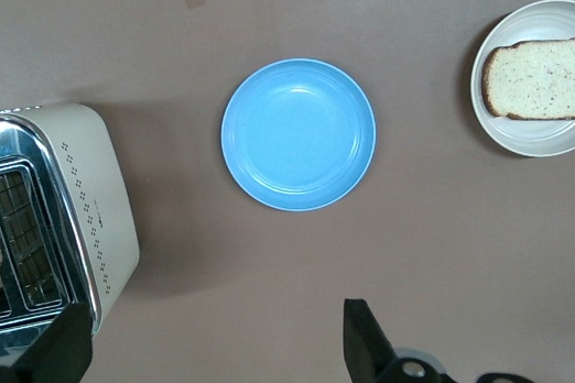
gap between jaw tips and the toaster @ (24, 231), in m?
It measures 0.34 metres.
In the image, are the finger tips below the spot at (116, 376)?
No.
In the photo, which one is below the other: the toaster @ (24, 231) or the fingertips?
The fingertips appear below the toaster @ (24, 231) in the photo.
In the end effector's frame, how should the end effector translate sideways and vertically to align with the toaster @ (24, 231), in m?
It's 0.21 metres to the left and 0.04 metres down in the gripper's frame.
